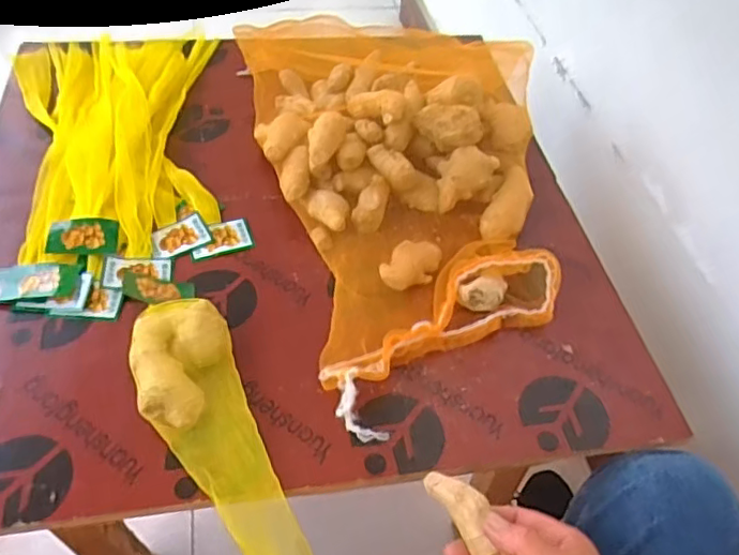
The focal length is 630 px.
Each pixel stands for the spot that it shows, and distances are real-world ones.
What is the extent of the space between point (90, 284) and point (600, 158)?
67.9cm

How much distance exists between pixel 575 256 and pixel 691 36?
301 millimetres

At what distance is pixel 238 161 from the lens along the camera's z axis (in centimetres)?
67.5

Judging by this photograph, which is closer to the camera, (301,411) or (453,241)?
(301,411)

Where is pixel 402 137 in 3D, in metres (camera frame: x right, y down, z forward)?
(0.033, -0.141, 0.634)

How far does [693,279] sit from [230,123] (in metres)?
0.552

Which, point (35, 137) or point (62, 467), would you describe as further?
point (35, 137)

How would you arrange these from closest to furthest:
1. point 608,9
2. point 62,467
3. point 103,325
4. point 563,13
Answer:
point 62,467
point 103,325
point 608,9
point 563,13

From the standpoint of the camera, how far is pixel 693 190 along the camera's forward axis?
69.0cm

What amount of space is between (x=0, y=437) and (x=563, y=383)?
434mm

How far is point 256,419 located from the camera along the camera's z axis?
469 millimetres

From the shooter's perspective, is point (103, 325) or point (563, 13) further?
point (563, 13)

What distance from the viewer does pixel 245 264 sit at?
579 mm

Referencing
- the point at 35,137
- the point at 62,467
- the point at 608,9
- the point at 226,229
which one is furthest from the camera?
the point at 608,9

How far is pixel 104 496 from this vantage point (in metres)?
0.433

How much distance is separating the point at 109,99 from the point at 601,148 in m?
0.636

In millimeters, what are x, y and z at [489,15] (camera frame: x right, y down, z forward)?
(237, -515, 1233)

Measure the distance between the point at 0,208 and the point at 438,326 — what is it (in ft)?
1.436

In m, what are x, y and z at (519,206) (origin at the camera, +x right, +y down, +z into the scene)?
(0.146, -0.069, 0.610)

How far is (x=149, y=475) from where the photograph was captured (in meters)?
0.444

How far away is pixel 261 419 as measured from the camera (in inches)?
18.66

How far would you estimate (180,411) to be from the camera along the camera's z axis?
17.81 inches

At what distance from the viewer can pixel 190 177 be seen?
62.6 centimetres
